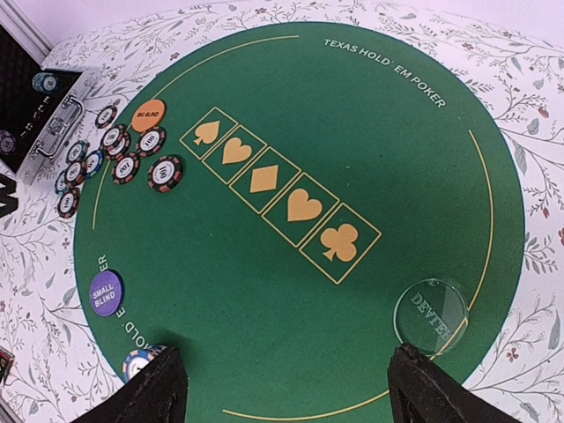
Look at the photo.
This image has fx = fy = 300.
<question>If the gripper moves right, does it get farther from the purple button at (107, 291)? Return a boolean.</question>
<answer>true</answer>
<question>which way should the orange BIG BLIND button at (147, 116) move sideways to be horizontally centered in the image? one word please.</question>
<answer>right</answer>
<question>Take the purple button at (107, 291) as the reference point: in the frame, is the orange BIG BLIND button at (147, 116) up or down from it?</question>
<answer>up</answer>
